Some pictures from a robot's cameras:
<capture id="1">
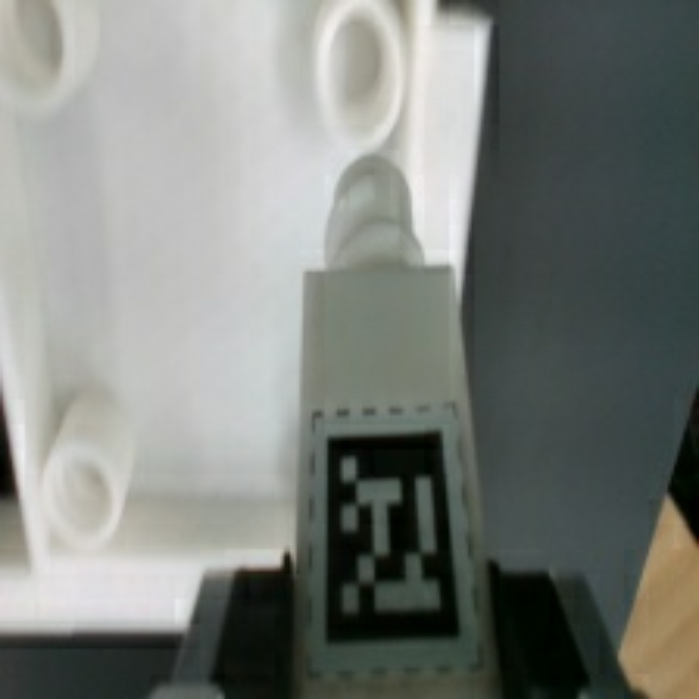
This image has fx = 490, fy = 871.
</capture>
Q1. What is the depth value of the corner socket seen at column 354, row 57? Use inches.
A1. 7.7 in

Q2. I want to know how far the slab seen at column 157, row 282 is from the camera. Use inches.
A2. 8.8 in

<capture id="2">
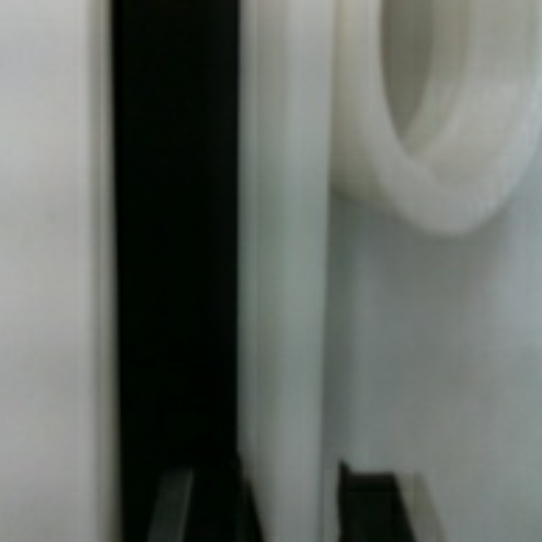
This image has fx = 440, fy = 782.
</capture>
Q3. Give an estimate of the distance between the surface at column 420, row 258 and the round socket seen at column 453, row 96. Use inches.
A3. 0.8 in

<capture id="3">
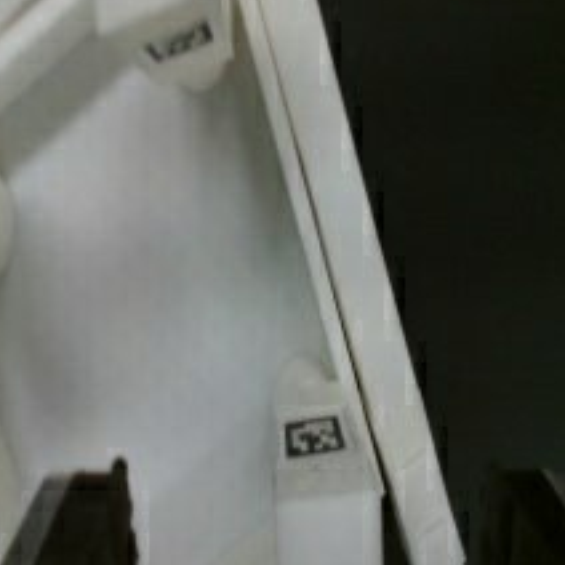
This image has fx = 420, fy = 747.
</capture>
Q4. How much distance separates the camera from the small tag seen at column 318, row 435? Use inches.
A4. 6.0 in

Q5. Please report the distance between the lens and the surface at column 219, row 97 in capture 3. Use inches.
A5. 7.8 in

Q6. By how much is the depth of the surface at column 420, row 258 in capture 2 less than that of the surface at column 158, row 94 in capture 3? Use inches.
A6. 3.9 in

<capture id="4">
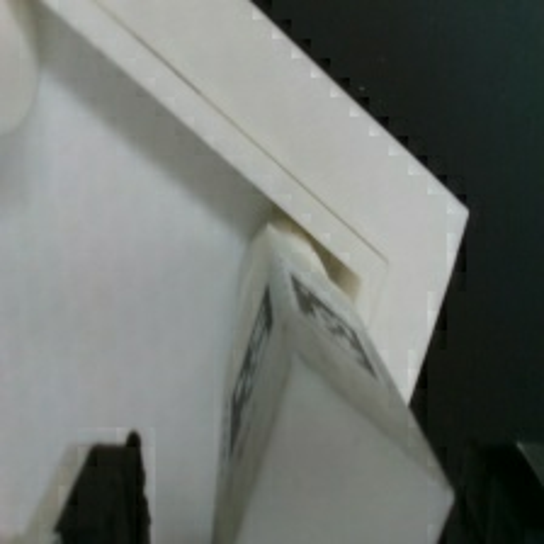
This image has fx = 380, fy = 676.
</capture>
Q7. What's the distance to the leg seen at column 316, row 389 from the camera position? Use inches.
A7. 2.5 in

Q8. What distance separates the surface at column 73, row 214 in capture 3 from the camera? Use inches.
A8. 7.9 in

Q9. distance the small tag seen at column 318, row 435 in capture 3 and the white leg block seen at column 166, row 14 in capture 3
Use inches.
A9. 3.7 in

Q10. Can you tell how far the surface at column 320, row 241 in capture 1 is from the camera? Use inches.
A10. 8.8 in

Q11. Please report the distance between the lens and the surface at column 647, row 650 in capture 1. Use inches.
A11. 54.3 in

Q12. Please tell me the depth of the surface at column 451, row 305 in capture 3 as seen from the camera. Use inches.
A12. 8.3 in

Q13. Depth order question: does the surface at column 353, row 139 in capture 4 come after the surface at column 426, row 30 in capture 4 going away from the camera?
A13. no

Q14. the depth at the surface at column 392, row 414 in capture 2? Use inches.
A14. 4.0 in

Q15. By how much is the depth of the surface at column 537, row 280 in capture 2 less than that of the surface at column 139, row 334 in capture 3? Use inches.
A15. 3.9 in

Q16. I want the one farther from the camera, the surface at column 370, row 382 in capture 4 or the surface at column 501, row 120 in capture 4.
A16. the surface at column 501, row 120 in capture 4

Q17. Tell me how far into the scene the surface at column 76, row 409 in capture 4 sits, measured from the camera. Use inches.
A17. 6.1 in

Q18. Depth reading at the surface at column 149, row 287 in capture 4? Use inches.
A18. 6.0 in

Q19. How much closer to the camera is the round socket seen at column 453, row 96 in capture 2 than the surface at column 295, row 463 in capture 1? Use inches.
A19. 6.4 in

